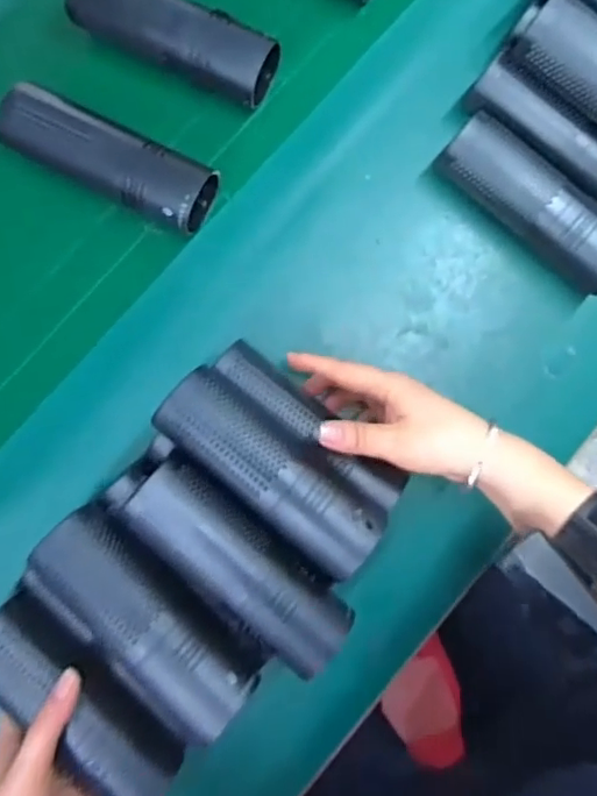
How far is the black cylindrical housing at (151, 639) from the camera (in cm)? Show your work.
Edge pixels: (49, 532), (233, 717)
True span ≈ 16.5 cm
Span in pixels = √((233 − 49)² + (717 − 532)²) = 261 px
Focal length ≈ 670 px
Depth = focal length × true span ÷ span in pixels = 670 × 16.5 ÷ 261 = 42.4 cm
